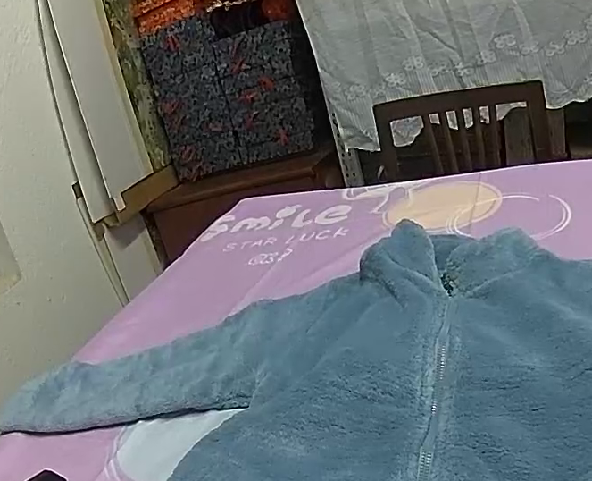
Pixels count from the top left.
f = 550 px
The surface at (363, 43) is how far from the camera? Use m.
1.205 metres
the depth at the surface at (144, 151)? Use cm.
165.1 centimetres
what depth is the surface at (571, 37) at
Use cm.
103.5 centimetres
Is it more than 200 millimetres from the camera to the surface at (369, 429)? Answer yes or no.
yes
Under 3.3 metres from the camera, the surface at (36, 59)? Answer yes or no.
yes
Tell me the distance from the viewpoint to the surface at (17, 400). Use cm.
50.4 centimetres
